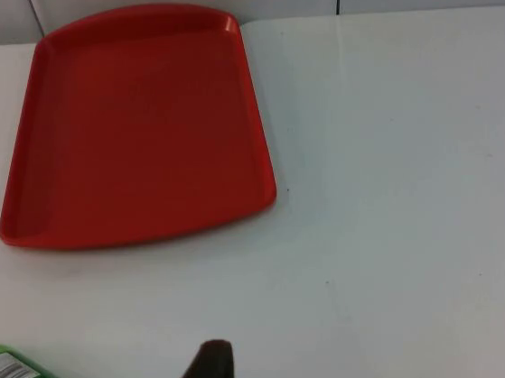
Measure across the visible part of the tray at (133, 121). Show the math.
Real span ~ 25.5 cm
Opposite edges: (16, 143), (256, 105)
Apparent span = sqrt((256 - 16)**2 + (143 - 105)**2) = 243 px
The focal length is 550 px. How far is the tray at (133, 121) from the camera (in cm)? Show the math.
Depth = focal length * real span / apparent span = 550 * 25.5 / 243 = 57.7 cm
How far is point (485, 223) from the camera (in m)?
0.485
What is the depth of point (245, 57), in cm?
65.3
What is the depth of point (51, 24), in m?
0.735
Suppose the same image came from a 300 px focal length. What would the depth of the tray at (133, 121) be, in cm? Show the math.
Depth = focal length * real span / apparent span = 300 * 25.5 / 243 = 31.5 cm
